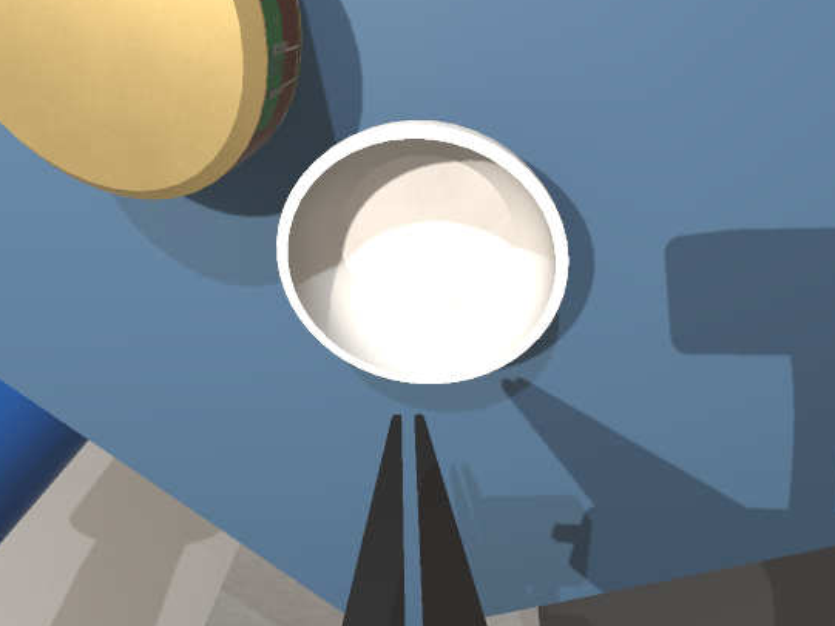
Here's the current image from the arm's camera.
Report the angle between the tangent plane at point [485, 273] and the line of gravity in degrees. 90 deg
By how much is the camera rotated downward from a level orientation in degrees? 55 deg
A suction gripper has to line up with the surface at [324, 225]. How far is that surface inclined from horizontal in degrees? 47 deg
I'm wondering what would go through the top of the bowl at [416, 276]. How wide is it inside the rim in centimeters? 8.0 cm
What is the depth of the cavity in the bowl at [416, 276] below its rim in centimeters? 2.2 cm
